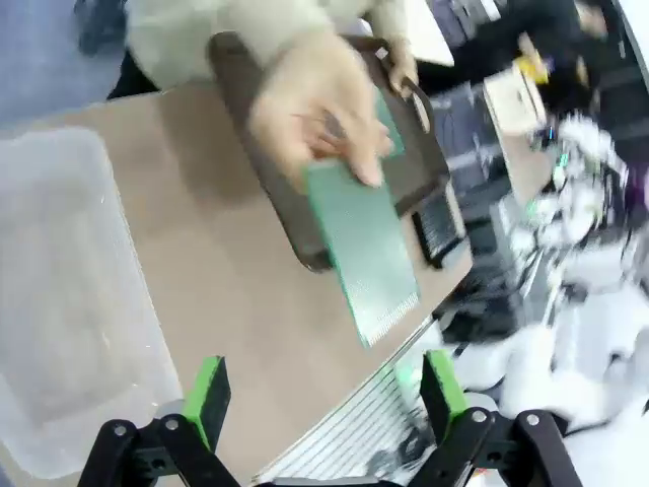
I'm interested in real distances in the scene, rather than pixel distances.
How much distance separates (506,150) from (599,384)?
3.817 ft

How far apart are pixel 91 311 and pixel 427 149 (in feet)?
1.868

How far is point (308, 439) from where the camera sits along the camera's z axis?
0.734m

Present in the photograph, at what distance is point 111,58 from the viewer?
46.26 inches

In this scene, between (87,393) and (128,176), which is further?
(128,176)

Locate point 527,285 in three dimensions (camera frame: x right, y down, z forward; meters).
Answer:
(1.106, 0.207, 1.783)

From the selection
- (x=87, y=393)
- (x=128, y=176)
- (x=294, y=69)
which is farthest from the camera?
(x=128, y=176)

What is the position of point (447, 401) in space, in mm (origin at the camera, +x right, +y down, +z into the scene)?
(38, 48, 103)

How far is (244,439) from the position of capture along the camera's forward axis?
48.9cm

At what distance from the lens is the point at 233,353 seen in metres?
0.503

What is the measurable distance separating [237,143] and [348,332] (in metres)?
0.388

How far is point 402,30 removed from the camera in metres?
0.579

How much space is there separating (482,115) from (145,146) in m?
4.408

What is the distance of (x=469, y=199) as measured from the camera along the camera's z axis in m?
2.318

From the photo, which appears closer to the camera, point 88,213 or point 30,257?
point 30,257

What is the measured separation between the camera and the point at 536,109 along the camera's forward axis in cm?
144.3

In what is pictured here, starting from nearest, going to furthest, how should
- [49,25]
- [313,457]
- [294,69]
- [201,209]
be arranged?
[294,69], [201,209], [313,457], [49,25]

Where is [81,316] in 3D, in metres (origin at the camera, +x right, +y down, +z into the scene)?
(-0.289, 0.081, 0.362)

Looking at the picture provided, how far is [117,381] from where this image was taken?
1.241ft

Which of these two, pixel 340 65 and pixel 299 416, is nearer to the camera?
pixel 340 65

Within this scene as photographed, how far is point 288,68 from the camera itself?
23.8 centimetres

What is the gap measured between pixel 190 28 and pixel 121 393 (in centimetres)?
50.2

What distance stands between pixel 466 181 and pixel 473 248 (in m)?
1.084
